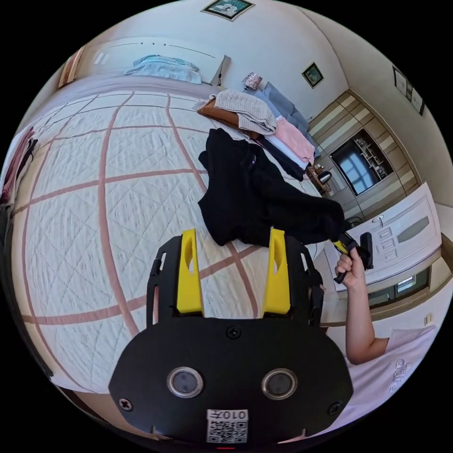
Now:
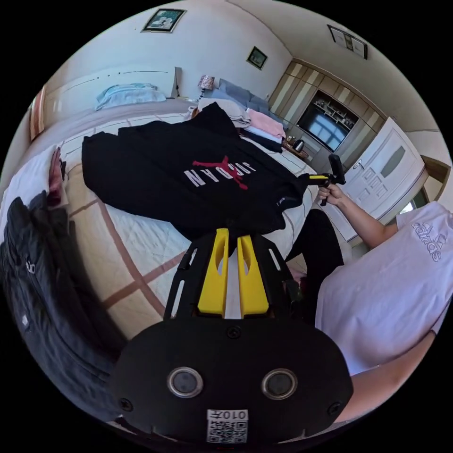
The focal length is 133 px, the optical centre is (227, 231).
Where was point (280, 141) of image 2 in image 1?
[304, 167]
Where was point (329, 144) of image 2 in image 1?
[355, 186]
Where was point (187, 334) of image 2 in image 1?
on the gripper
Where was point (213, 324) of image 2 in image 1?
on the gripper
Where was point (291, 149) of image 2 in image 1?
[315, 178]
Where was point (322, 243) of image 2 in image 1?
hidden
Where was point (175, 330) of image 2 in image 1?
on the gripper
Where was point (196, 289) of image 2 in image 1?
on the gripper
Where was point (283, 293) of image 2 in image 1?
on the gripper
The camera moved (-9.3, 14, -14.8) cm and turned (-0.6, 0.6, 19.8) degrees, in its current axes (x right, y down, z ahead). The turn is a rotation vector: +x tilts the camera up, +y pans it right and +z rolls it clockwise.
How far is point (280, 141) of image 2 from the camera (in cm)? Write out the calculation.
Match in image 1: (304, 167)
Lens distortion: too large to triangulate
Estimated depth ≈ 68.7 cm
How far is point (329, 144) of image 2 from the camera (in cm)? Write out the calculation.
Match in image 1: (355, 186)
Lens distortion: too large to triangulate
Estimated depth ≈ 245.9 cm
